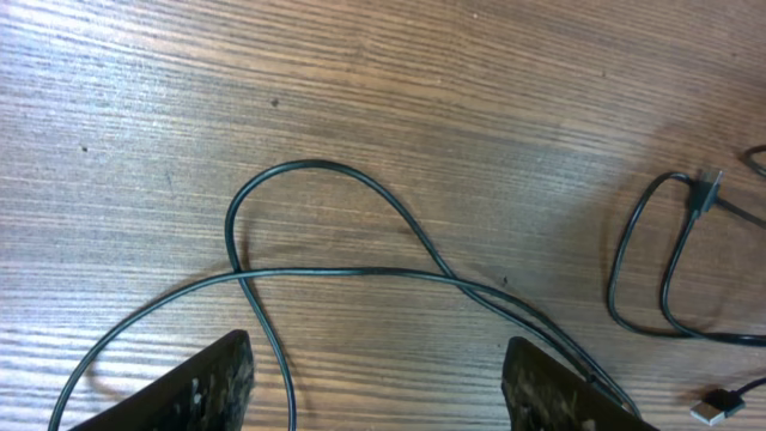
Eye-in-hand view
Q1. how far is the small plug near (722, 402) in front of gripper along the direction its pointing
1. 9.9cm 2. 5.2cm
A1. 1. 9.9cm

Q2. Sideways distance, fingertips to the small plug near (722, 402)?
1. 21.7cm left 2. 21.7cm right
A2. 2. 21.7cm right

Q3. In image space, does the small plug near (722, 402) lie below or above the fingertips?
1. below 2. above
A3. 1. below

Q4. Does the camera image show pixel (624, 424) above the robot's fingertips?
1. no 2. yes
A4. 1. no

